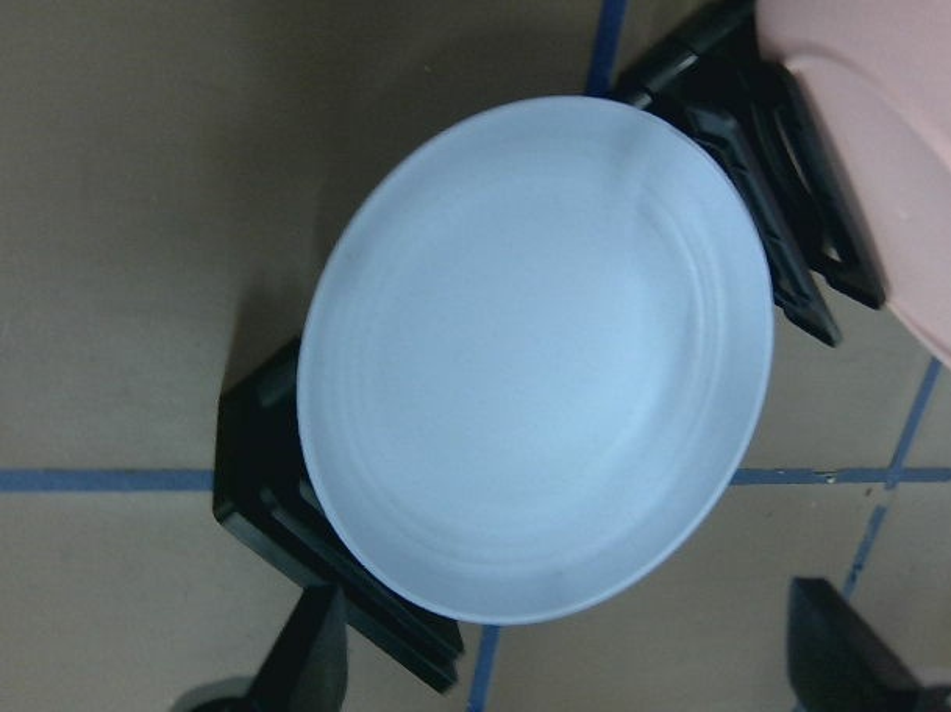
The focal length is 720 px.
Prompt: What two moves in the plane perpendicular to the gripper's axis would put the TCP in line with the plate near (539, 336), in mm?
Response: Move the gripper 1 millimeter to the right and 43 millimeters up.

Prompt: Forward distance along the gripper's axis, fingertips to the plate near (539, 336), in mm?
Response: 144 millimeters in the pointing direction.

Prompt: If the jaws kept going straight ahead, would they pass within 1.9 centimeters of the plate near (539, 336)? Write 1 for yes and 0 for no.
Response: 0

